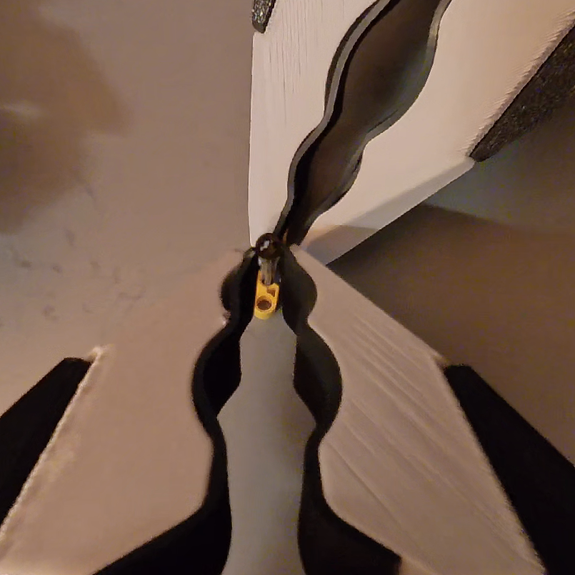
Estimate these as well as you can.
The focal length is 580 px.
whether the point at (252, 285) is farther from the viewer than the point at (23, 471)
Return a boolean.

True

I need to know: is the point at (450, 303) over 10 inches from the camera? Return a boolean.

False

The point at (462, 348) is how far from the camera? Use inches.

Approximately 7.2 inches.

